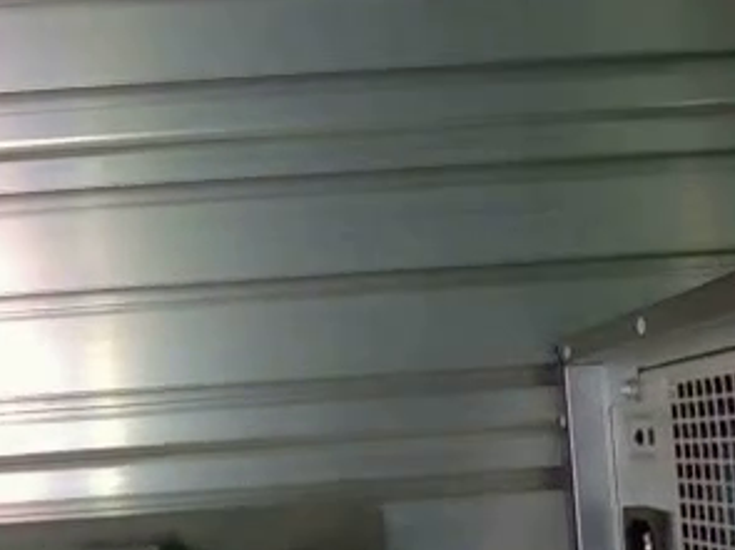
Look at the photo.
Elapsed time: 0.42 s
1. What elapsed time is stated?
The stated elapsed time is 0.42 s.
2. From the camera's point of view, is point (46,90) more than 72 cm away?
No.
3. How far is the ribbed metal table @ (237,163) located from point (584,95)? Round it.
Around 14 cm.
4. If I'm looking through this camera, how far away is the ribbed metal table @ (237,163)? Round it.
Around 39 cm.
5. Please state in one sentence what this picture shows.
The picture shows a ribbed metallic surface with part of a metal-framed device with a perforated grille at the lower right.
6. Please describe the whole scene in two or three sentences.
A shiny metal surface with long parallel grooves fills most of the view, with bright reflections on its left side. At the lower right, part of a metal casing is visible, with a light-coloured panel, small openings and a grille of square holes.
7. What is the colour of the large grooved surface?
Silvery grey
